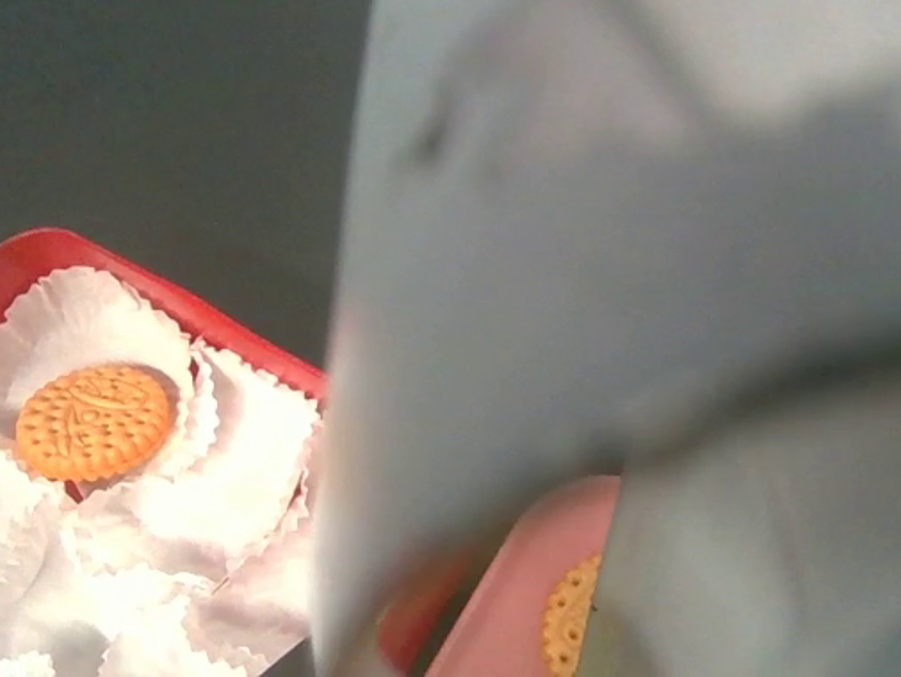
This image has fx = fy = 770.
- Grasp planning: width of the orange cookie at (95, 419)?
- 53 millimetres
